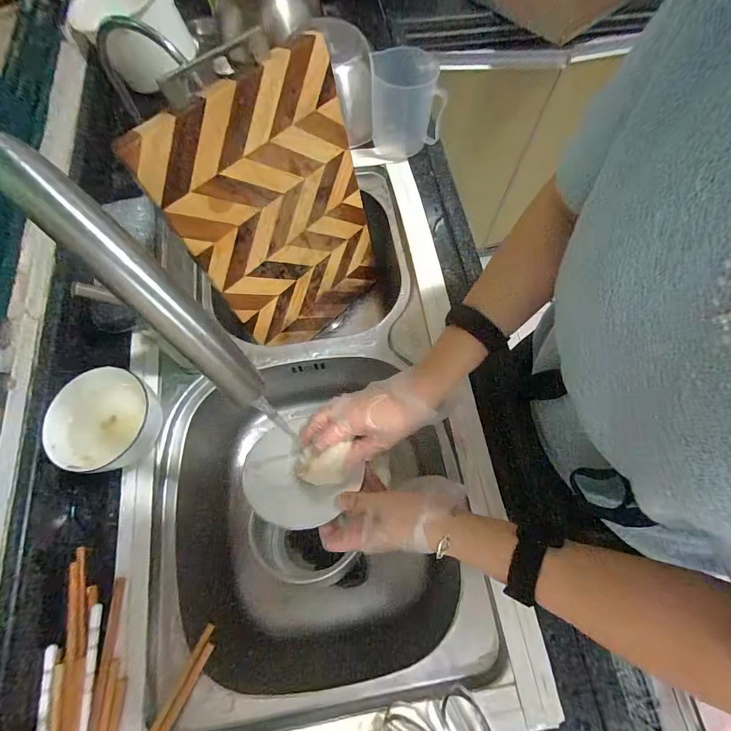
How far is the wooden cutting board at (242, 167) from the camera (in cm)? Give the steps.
Edge pixels: (209, 84), (339, 314)
Real size ≈ 36.5 cm
Apparent size = √((339 − 209)² + (314 − 84)²) = 264 px
Focal length ≈ 370 px
Distance = focal length × real size / apparent size = 370 × 36.5 / 264 = 51.2 cm
